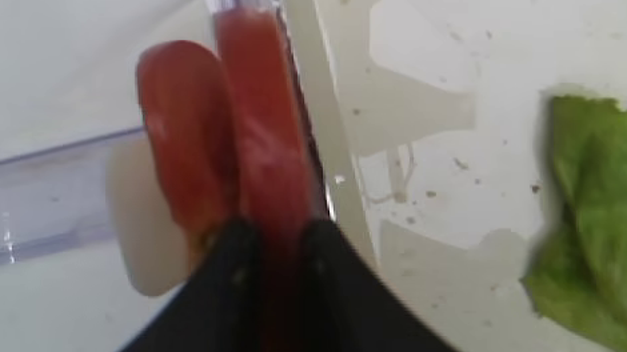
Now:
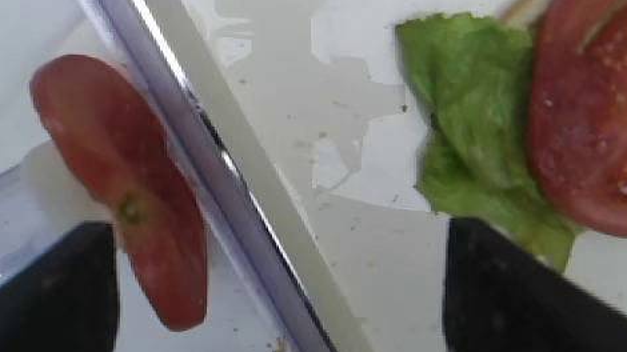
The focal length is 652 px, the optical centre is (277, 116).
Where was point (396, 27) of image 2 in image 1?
[553, 98]
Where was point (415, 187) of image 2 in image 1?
[521, 280]
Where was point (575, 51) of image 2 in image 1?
out of view
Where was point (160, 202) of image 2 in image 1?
hidden
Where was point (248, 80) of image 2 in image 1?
[364, 111]
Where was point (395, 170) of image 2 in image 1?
[503, 254]
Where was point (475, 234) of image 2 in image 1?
on the gripper
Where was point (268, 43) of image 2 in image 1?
[399, 75]
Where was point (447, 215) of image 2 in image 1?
[552, 323]
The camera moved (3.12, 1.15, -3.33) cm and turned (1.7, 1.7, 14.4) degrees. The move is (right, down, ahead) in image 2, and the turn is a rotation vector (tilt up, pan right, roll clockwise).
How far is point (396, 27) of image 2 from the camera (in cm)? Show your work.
Match in image 1: (553, 98)
Lens distortion: small
With the camera's turn undone = (553, 98) rotated by (-1.7, -1.7, -14.4) degrees = (520, 53)
Shift in x = 520 - 396 = 124 px
Pixels from centre = 520 - 277 = 243 px
Depth = (focal length · move right - pixels from centre · move ahead) / shift = (652 · 3.12 - 243 · (-3.33)) / 124 = (2034.24 - (-809.19)) / 124 = 2843.43 / 124 = 22.9 cm
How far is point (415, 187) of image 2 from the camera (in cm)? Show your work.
Match in image 1: (521, 280)
Lens distortion: small
With the camera's turn undone = (521, 280) rotated by (-1.7, -1.7, -14.4) degrees = (536, 235)
Shift in x = 536 - 415 = 121 px
Pixels from centre = 536 - 277 = 259 px
Depth = (focal length · move right - pixels from centre · move ahead) / shift = (652 · 3.12 - 259 · (-3.33)) / 121 = (2034.24 - (-862.47)) / 121 = 2896.71 / 121 = 23.9 cm
